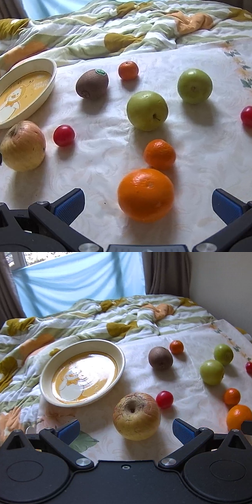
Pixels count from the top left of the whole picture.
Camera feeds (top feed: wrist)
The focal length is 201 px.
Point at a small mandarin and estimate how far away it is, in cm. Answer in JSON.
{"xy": [160, 154], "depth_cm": 21.9}
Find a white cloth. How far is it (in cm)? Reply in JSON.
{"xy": [198, 149], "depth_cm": 24.8}
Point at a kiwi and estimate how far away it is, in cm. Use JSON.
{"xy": [92, 83], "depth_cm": 29.3}
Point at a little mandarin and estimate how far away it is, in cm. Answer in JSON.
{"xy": [128, 70], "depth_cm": 31.9}
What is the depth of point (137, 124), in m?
0.255
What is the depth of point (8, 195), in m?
0.237
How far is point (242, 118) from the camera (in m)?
0.257
